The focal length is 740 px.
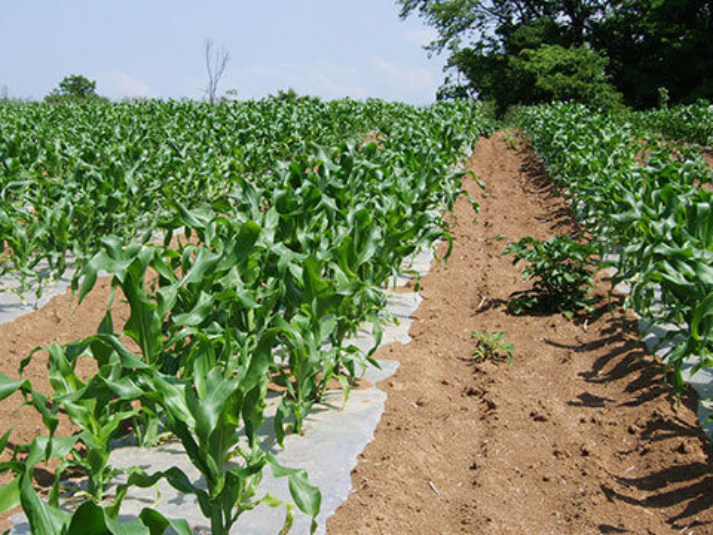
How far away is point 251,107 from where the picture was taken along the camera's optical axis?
62.7 ft

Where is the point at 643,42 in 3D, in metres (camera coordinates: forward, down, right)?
(41.72, -12.44, 15.85)

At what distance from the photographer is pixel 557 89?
35407 mm

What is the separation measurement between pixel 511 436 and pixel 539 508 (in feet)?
2.21

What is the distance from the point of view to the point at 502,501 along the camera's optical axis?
324cm

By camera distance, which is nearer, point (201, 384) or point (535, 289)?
point (201, 384)

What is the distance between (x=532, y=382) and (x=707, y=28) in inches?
1567

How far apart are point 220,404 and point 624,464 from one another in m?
2.13

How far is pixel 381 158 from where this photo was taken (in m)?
9.13

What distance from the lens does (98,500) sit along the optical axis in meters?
2.87

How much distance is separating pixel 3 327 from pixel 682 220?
476cm

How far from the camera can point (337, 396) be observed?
4.20 m

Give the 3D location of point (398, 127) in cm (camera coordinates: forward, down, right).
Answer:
(1560, -296, 88)

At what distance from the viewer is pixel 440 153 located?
35.3 feet

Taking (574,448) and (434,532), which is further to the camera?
(574,448)

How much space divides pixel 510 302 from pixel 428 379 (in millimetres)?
1902

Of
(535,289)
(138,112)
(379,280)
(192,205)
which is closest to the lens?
(379,280)

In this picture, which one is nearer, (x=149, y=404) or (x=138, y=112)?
(x=149, y=404)

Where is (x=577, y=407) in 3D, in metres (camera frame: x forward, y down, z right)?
(4.22, 0.79, 1.24)

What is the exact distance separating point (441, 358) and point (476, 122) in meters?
17.6

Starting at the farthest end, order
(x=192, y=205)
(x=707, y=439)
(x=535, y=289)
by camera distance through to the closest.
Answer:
(x=192, y=205) > (x=535, y=289) > (x=707, y=439)

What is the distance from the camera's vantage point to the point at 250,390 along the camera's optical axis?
2.93 meters

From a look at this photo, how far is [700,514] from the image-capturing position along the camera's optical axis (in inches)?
122
